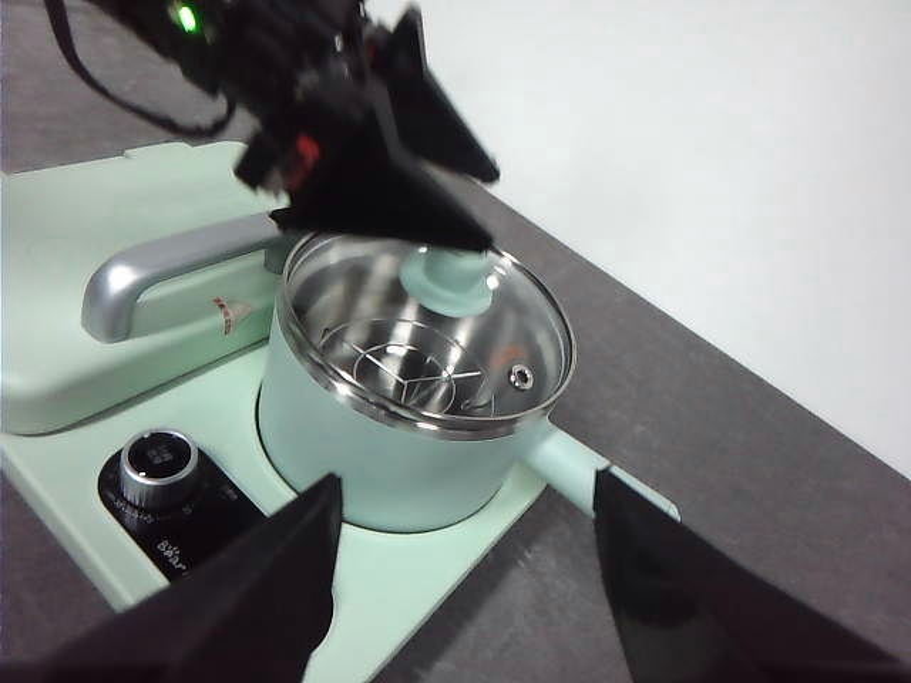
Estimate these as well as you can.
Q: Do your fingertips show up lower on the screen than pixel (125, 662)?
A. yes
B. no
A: B
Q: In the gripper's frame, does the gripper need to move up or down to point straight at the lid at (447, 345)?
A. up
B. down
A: B
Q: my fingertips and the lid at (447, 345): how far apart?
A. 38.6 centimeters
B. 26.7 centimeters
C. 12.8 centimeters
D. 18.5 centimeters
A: B
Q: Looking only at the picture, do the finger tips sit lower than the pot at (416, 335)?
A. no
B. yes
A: B
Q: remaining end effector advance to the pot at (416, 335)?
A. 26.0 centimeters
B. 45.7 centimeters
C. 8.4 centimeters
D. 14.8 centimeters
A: A
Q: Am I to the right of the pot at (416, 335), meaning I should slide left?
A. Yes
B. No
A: A
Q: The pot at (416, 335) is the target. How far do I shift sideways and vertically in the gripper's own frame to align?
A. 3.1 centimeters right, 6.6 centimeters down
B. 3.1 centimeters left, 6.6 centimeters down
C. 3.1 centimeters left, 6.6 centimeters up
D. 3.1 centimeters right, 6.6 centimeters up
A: B
